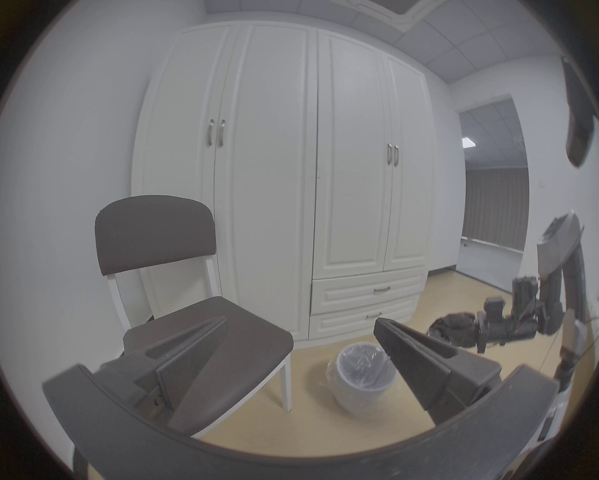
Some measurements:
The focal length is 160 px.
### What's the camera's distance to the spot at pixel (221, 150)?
0.531 metres

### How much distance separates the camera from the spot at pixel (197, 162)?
0.520 metres

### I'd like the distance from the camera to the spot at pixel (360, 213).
0.703 metres

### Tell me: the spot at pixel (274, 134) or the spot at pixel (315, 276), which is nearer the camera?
the spot at pixel (274, 134)

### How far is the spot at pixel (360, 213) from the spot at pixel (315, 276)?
0.349 metres

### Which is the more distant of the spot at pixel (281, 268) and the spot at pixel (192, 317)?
the spot at pixel (281, 268)

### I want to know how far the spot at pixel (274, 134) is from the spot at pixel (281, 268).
0.544 metres

